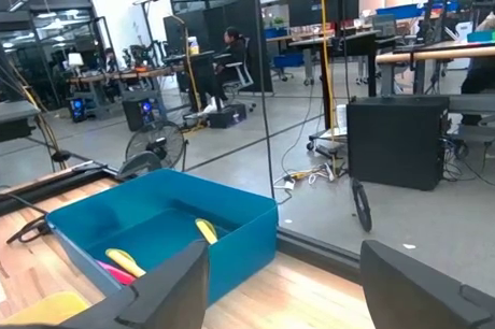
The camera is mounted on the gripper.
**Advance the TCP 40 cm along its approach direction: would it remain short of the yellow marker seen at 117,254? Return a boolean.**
False

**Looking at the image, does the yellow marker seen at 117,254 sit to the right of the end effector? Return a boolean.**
False

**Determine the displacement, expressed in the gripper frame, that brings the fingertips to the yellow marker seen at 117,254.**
17.1 cm left; 15.3 cm down; 26.5 cm forward

